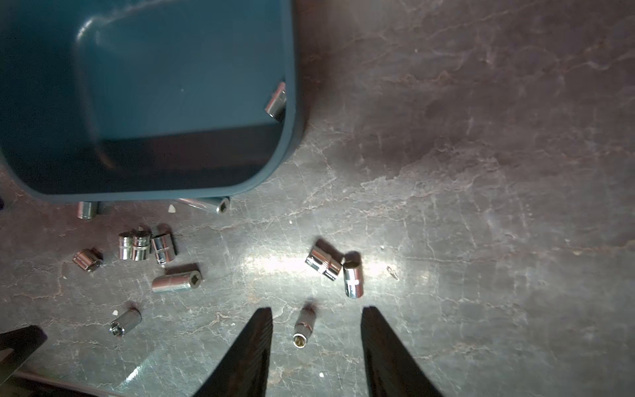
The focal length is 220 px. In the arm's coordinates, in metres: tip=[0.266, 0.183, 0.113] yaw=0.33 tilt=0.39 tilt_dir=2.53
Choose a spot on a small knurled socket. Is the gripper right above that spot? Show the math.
Small knurled socket: at (320, 261)
Going straight down, the gripper lands at: (342, 238)
Offset right in the image: about -0.016 m
Offset up in the image: about -0.015 m
Image right, in the arm's axes = (cos(yaw), sin(yaw)) = (cos(0.33), sin(0.33)) = (0.946, 0.324)
Image up, in the arm's axes = (-sin(yaw), cos(yaw)) = (-0.324, 0.946)
Move = offset right * image right + offset up * image up = -0.016 * (0.946, 0.324) + (-0.015) * (-0.324, 0.946) = (-0.010, -0.019) m
New position = tip + move = (0.266, 0.183) + (-0.010, -0.019) = (0.256, 0.164) m
Distance to move = sqrt((-0.010)^2 + (-0.019)^2) = 0.021 m
Lined up (within 0.02 m)? 0.021 >= 0.02, so no
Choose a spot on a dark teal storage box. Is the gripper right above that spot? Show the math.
Dark teal storage box: at (140, 86)
Going straight down, the gripper lands at: (342, 238)
Offset right in the image: about -0.191 m
Offset up in the image: about 0.125 m
Image right, in the arm's axes = (cos(yaw), sin(yaw)) = (cos(0.33), sin(0.33)) = (0.946, 0.324)
Image up, in the arm's axes = (-sin(yaw), cos(yaw)) = (-0.324, 0.946)
Move = offset right * image right + offset up * image up = -0.191 * (0.946, 0.324) + 0.125 * (-0.324, 0.946) = (-0.221, 0.056) m
New position = tip + move = (0.266, 0.183) + (-0.221, 0.056) = (0.045, 0.239) m
Distance to move = sqrt((-0.221)^2 + 0.056^2) = 0.228 m
Lined up (within 0.02 m)? 0.228 >= 0.02, so no
